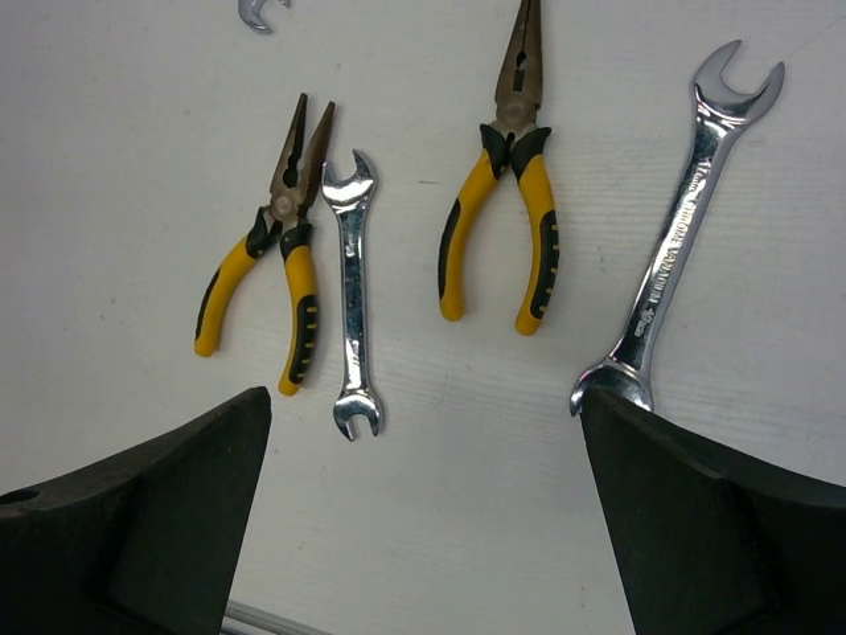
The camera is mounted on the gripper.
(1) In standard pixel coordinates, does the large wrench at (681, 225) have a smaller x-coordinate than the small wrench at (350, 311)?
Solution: no
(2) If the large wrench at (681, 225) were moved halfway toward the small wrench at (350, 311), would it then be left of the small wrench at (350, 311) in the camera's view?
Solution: no
